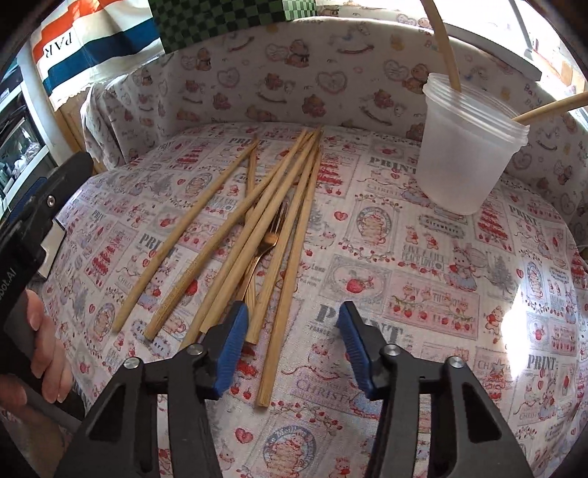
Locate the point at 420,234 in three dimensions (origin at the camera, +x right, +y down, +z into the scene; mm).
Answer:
(98, -11, 156)

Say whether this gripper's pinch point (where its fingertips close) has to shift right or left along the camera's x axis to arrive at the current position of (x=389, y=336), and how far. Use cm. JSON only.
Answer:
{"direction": "right", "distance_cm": 5.5}

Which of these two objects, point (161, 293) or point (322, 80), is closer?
point (161, 293)

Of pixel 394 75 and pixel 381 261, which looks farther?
pixel 394 75

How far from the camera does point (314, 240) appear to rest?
0.163 metres

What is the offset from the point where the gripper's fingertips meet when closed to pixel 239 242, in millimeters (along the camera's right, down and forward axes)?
(-38, -41, 23)

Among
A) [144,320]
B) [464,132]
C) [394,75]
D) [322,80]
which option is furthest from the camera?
[322,80]

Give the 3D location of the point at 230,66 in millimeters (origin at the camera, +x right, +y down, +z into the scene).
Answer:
(-80, -230, 208)

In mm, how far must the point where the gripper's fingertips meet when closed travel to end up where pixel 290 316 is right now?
7

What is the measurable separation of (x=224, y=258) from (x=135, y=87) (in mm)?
387

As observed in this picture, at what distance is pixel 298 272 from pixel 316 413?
90 millimetres

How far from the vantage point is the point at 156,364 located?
0.068 m

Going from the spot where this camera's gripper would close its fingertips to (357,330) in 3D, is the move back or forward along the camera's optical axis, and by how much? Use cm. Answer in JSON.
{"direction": "back", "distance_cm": 3.8}

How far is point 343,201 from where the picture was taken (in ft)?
0.595

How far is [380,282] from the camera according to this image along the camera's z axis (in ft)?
0.455

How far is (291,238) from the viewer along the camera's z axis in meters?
0.164

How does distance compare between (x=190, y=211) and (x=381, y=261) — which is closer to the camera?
(x=381, y=261)

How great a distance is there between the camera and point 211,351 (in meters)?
0.077

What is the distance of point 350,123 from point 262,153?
0.116 meters

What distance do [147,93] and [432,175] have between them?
0.443 meters

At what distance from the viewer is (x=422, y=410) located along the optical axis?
8.9 cm

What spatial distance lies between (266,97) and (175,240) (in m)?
0.210

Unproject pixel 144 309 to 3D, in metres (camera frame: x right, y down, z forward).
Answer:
(-0.115, 0.047, 0.142)

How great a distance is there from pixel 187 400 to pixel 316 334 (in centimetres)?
8.6

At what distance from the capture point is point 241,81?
0.227 metres

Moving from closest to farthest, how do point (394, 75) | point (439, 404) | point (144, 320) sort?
point (439, 404) → point (144, 320) → point (394, 75)

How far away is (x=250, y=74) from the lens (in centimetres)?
21.6
